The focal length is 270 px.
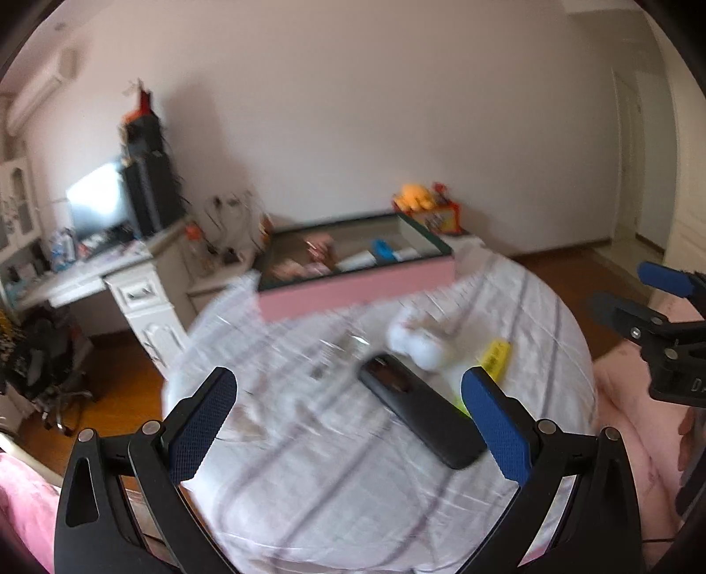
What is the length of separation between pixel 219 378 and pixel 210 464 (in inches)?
6.43

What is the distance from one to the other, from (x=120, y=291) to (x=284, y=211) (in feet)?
3.002

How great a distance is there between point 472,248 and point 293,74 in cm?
125.2

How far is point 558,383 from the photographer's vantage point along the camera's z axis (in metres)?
0.196

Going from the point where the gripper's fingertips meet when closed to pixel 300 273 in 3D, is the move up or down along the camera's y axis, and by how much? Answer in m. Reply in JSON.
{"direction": "up", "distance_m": 0.060}

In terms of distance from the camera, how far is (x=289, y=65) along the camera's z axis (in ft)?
3.283

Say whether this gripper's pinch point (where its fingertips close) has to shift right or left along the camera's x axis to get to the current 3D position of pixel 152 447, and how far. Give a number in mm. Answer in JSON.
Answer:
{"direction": "left", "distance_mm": 54}

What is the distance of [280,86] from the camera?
1.050m

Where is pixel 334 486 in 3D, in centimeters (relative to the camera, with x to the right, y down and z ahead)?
(-0.9, 14.4, 16.2)

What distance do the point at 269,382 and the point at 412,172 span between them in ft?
4.640

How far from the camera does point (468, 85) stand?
3.775 ft

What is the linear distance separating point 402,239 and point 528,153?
1663 mm

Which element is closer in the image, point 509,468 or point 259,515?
point 509,468

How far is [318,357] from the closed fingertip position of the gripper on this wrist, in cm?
16.6

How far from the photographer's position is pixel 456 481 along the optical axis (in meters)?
0.150

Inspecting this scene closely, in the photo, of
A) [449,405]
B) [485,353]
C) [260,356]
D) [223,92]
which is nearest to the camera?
[449,405]

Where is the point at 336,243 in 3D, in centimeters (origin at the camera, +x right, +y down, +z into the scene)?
(-2.0, -9.8, 55.7)

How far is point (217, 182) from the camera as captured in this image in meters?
1.228

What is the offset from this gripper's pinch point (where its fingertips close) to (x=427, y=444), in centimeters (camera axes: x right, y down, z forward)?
(6.3, 8.4, 4.9)

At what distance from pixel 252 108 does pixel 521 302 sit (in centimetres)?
139.5

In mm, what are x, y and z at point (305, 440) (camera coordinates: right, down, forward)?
(-34, 126, 202)

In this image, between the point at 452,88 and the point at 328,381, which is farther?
the point at 452,88

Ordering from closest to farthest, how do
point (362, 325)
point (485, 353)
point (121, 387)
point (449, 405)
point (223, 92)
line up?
point (449, 405) → point (485, 353) → point (362, 325) → point (223, 92) → point (121, 387)

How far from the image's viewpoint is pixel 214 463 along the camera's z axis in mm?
182

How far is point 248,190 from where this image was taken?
1.286 meters

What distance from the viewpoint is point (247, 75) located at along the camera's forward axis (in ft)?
3.230

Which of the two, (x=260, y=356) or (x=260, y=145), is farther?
(x=260, y=145)
